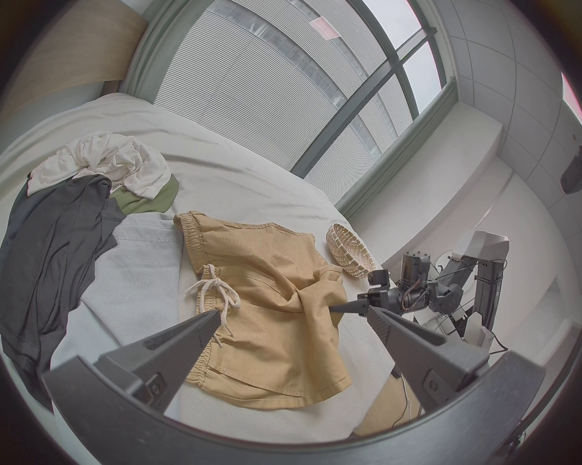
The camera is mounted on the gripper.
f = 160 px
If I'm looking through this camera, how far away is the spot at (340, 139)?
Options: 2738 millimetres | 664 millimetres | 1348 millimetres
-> 1348 millimetres
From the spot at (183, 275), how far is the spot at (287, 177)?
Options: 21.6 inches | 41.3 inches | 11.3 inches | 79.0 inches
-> 41.3 inches
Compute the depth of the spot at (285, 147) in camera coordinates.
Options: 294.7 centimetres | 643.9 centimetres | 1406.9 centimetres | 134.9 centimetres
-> 134.9 centimetres
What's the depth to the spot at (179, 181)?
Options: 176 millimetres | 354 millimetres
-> 354 millimetres
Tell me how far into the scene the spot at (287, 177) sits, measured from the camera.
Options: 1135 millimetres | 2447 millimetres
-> 1135 millimetres
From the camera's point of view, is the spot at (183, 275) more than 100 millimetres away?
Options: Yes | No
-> Yes
